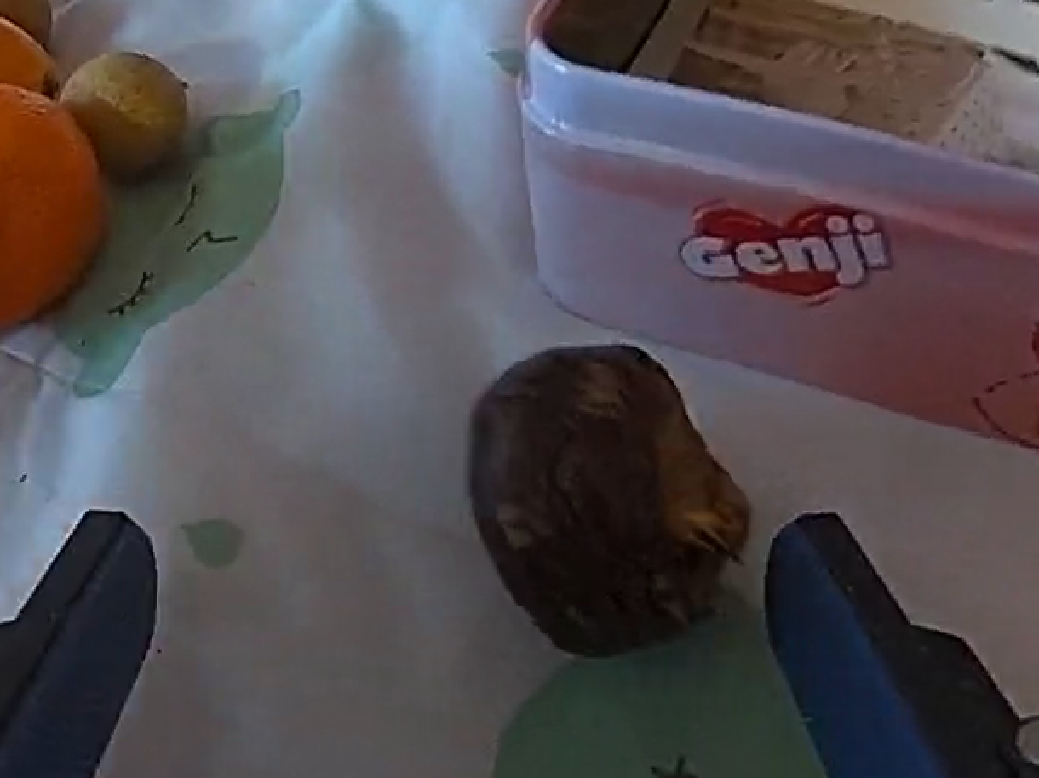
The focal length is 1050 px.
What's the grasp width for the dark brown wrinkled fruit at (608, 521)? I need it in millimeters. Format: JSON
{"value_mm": 28}
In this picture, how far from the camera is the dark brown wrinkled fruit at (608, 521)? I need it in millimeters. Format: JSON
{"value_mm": 115}
